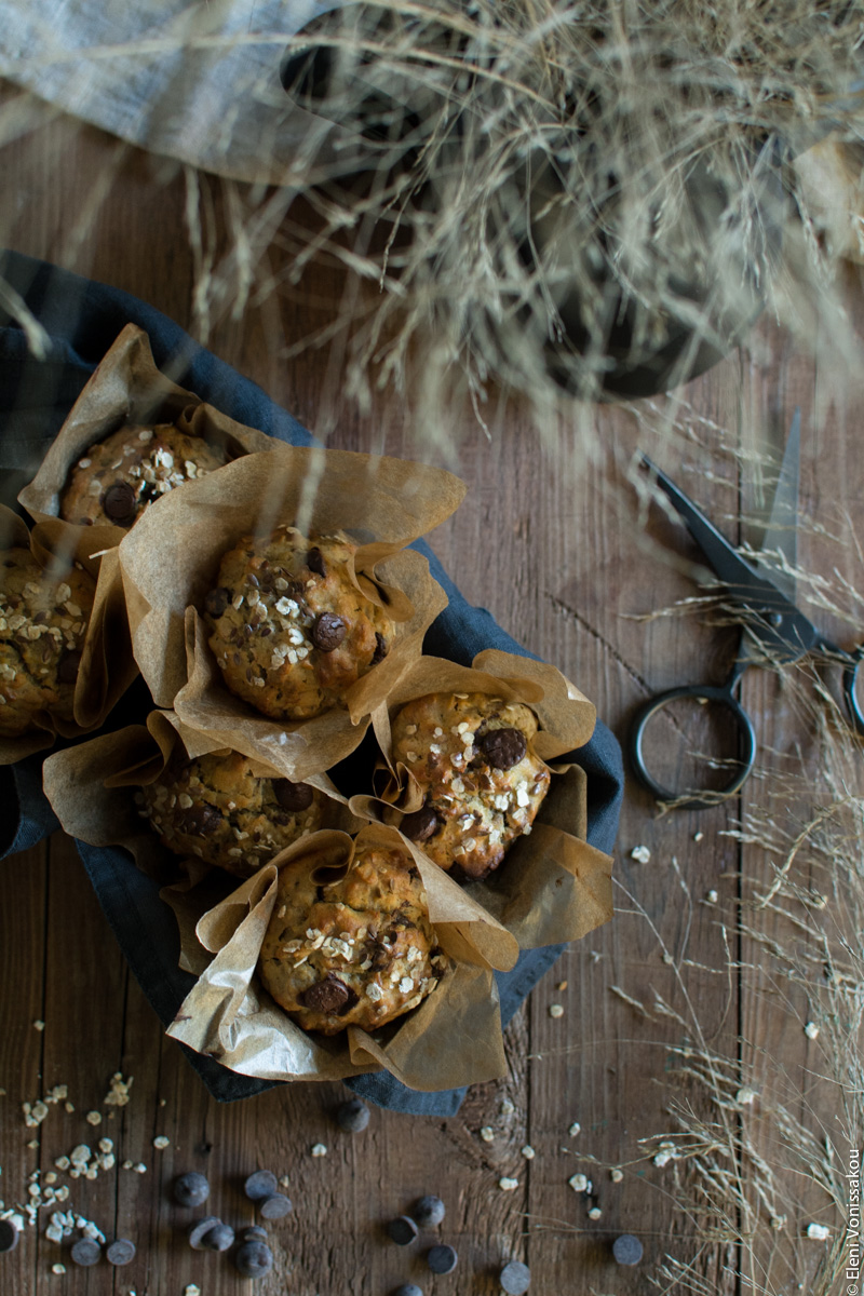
Does the crumpled paper wrapper seen at x=261, y=505 fall at a range of less than 21 centimetres from the camera?
A. Yes
B. No
Answer: B.
the camera and the black scissor handle seen at x=692, y=795 less than 26 centimetres apart?
A. Yes
B. No
Answer: B.
How far into the scene is the chocolate chip muffin seen at x=293, y=622, counting from the camera?
A. 46.8 centimetres
B. 84.4 centimetres
C. 25.9 centimetres
D. 152.4 centimetres
Answer: A.
depth check: the spot at pixel x=364, y=967 vs the spot at pixel x=801, y=1072, which is farther
A. the spot at pixel x=801, y=1072
B. the spot at pixel x=364, y=967
Answer: A.
What's the range from the camera to the spot at pixel x=198, y=89?
A. 54.3 centimetres
B. 25.4 centimetres
C. 116.2 centimetres
Answer: A.
From where this photo was taken, how far away is the spot at pixel x=855, y=539?
A. 59.8 centimetres
B. 117.9 centimetres
C. 84.0 centimetres
D. 165.5 centimetres
Answer: A.
distance the crumpled paper wrapper seen at x=261, y=505 and the chocolate chip muffin seen at x=293, y=622
A. 2.2 centimetres
B. 4.6 centimetres
Answer: B.
